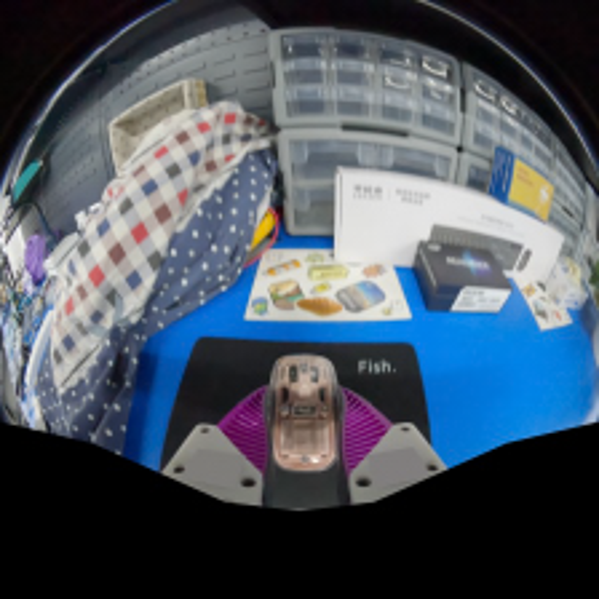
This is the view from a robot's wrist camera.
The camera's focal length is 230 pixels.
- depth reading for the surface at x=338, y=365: 0.239 m.
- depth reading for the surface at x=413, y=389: 0.209 m.
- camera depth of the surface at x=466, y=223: 0.271 m.
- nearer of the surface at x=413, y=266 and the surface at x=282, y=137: The surface at x=282, y=137.
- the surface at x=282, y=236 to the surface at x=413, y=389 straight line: 0.332 m.
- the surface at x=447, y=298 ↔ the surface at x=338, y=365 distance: 0.169 m.
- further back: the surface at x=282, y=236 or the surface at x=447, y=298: The surface at x=282, y=236.
